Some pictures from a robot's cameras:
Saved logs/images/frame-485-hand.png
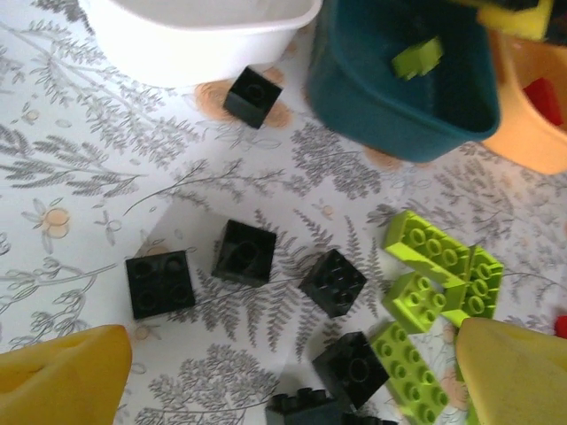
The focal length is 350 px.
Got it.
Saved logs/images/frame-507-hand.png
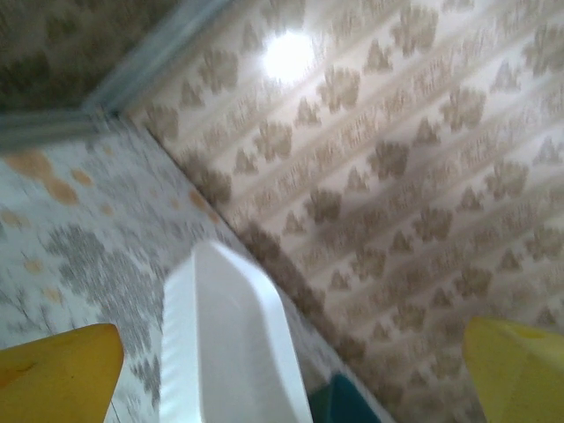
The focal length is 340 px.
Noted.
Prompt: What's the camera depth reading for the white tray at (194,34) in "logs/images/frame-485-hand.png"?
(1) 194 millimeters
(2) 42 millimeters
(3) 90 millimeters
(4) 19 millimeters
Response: (1)

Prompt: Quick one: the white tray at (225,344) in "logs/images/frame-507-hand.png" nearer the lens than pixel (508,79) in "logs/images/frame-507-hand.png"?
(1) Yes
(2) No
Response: (1)

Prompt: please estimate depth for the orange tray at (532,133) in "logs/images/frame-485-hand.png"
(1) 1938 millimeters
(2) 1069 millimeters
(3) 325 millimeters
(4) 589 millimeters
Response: (3)

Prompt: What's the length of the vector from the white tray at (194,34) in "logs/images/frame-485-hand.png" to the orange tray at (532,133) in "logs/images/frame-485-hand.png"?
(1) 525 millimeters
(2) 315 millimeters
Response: (2)

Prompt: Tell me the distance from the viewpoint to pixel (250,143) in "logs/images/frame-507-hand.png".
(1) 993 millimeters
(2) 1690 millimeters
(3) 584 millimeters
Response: (3)

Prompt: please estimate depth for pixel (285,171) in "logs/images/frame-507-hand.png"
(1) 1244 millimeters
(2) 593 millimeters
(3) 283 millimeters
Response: (2)

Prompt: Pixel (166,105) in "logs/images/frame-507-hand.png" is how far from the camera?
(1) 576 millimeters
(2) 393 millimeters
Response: (1)

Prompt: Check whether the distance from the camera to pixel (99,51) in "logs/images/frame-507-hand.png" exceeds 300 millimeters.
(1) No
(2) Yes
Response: (2)

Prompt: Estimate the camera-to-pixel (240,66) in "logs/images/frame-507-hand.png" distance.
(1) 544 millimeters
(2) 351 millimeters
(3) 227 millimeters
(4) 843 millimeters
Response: (1)

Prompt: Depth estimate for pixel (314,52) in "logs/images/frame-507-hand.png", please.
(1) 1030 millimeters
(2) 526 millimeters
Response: (2)

